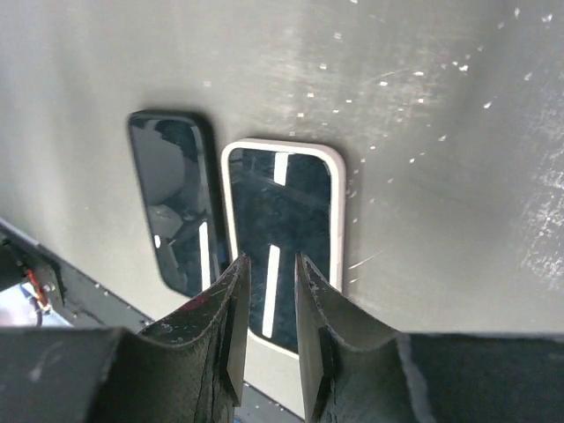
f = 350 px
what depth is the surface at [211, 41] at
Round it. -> Roughly 20 cm from the viewpoint.
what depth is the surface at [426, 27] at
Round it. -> Roughly 14 cm from the viewpoint.
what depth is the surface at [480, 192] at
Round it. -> Roughly 15 cm from the viewpoint.
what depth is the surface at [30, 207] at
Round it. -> Roughly 42 cm from the viewpoint.
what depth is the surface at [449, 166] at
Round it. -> Roughly 16 cm from the viewpoint.
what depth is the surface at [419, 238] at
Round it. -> Roughly 18 cm from the viewpoint.
